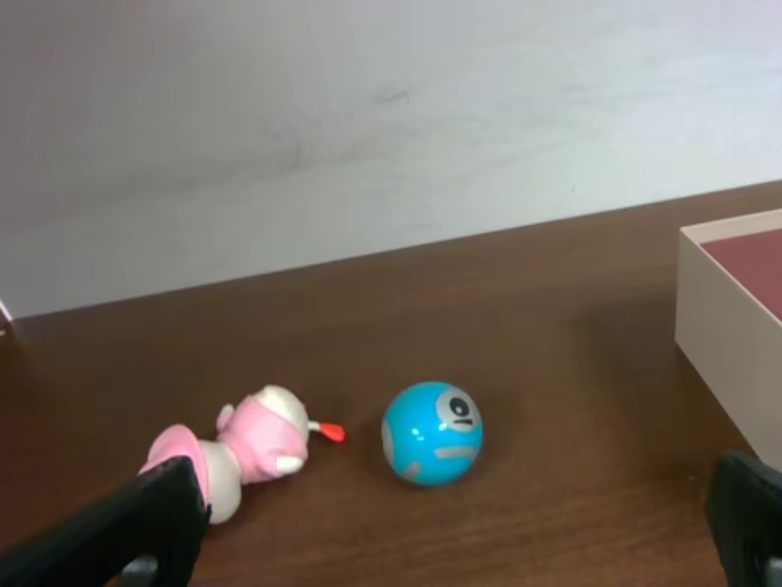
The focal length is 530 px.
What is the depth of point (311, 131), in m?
0.566
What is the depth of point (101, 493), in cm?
35.9
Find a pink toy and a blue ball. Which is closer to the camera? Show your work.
Pink toy: pixel (258, 450), depth ≈ 32.1 cm
Blue ball: pixel (432, 431), depth ≈ 28.7 cm
Compare the depths: 28.7 < 32.1
Closer to the camera: blue ball
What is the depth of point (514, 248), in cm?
58.2
